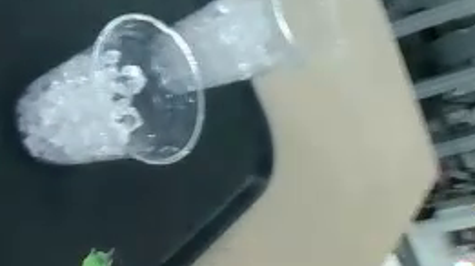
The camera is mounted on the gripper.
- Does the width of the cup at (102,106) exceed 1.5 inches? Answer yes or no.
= yes
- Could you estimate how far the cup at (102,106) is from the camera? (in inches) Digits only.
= 14.2
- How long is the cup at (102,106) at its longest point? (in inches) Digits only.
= 4.6
